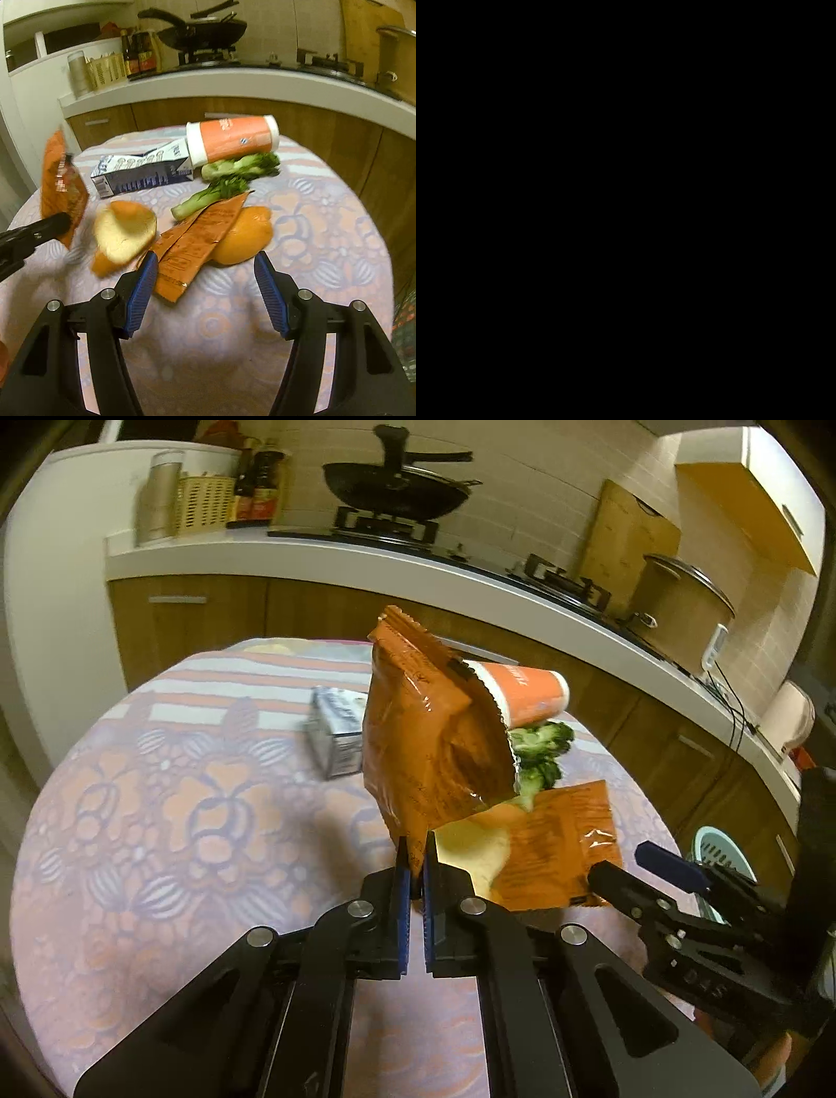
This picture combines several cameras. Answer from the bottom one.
[request] Depth reading at the orange snack wrapper near 433,738?
A) 0.048 meters
B) 0.101 meters
C) 0.438 meters
D) 0.210 meters
[reply] B
[request] Depth reading at the point at 514,740?
A) 0.257 meters
B) 0.536 meters
C) 0.178 meters
D) 0.371 meters
[reply] A
[request] Of the point at 291,673 and the point at 408,1029, which is a longer way from the camera?
A) the point at 408,1029
B) the point at 291,673
[reply] B
[request] Give me the range from the camera to the table near 156,836.
A) 0.136 meters
B) 0.065 meters
C) 0.031 meters
[reply] A
[request] Which is further off, the point at 435,865 or the point at 462,643?
A) the point at 462,643
B) the point at 435,865
[reply] A
[request] Along the viewing direction, how far away is the point at 373,552?
A) 0.333 meters
B) 0.555 meters
[reply] A
[request] Distance of the point at 452,788 from the lens?
A) 0.238 meters
B) 0.109 meters
[reply] B
